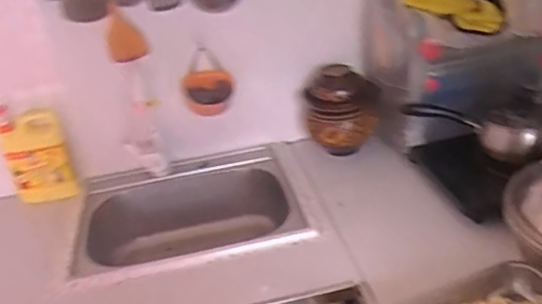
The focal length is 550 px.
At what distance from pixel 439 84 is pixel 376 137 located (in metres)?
0.218

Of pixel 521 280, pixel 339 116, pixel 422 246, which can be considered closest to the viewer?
pixel 521 280

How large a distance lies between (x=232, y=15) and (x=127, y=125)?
0.389 meters

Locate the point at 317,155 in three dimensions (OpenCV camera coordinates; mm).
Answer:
(122, 9, 1427)

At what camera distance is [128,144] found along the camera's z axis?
4.201ft

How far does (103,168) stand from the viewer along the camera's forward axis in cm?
131.5

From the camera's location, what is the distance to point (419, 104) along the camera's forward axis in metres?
1.233

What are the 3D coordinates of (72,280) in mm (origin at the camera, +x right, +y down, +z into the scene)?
(-378, 245, 1043)

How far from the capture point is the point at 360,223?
3.693 ft

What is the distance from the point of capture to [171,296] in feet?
3.637

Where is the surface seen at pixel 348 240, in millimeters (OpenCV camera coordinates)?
(156, 178, 1097)

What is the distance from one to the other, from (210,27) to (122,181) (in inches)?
17.38

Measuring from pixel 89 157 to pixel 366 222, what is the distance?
0.661 metres

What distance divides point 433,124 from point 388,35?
22.8 centimetres

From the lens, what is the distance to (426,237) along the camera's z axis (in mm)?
1102

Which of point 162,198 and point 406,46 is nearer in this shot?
point 406,46

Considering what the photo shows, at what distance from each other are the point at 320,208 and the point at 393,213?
0.502ft

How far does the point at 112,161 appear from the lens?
131.0 cm

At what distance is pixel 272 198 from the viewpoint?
1489mm

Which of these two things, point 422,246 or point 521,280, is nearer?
point 521,280

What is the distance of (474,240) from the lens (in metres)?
1.081

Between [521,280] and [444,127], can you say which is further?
[444,127]

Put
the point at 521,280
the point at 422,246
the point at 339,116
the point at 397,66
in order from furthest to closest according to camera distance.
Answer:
the point at 339,116, the point at 397,66, the point at 422,246, the point at 521,280
